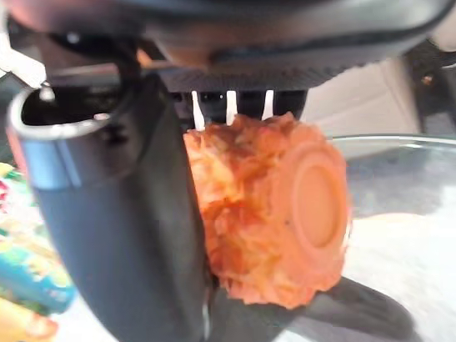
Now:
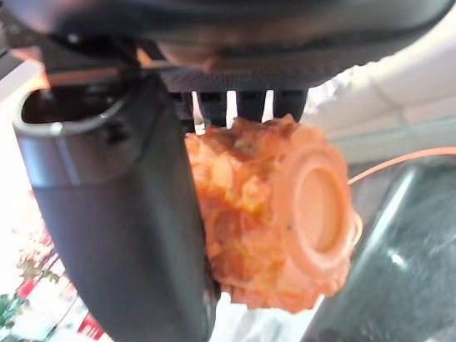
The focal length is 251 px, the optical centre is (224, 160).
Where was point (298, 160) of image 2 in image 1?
moved
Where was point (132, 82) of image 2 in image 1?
on the gripper
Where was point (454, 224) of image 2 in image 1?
hidden
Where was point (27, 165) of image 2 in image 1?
on the gripper
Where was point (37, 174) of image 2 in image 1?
on the gripper
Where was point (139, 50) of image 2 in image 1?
on the gripper
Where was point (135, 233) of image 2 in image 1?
on the gripper
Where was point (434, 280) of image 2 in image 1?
hidden
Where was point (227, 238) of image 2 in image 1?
moved
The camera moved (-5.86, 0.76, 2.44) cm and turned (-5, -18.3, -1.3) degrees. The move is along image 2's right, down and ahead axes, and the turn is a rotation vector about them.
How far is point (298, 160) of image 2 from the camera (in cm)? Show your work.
Match in image 1: it moved, so can't triangulate
Estimated depth ≈ 8.6 cm
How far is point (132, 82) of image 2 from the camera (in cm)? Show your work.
Match in image 1: it moves with the camera, so can't triangulate
Estimated depth ≈ 5.2 cm
